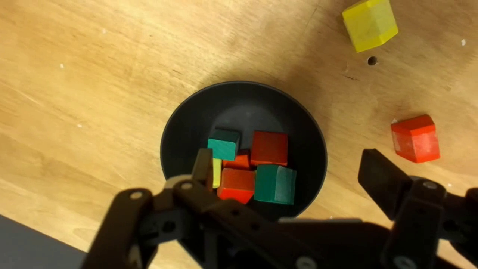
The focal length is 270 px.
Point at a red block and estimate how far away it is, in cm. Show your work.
Location: (269, 142)
Edges: (252, 148), (287, 150)
Size in pixels = sqrt((287 - 252)^2 + (150 - 148)^2) = 35 px
Actual size: about 4.0 cm
Distance from the camera = focal length * actual size / size in pixels = 270 * 4.0 / 35 = 30.9 cm
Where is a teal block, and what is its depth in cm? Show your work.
Location: (223, 141)
Edges: (207, 142), (238, 147)
Size in pixels = sqrt((238 - 207)^2 + (147 - 142)^2) = 31 px
Actual size: about 3.5 cm
Distance from the camera = focal length * actual size / size in pixels = 270 * 3.5 / 31 = 30.5 cm
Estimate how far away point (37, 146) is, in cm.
38.0
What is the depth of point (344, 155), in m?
0.335
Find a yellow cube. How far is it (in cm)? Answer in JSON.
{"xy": [369, 19], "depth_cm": 24.4}
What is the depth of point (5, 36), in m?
0.328
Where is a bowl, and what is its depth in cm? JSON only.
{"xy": [244, 107], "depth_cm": 32.2}
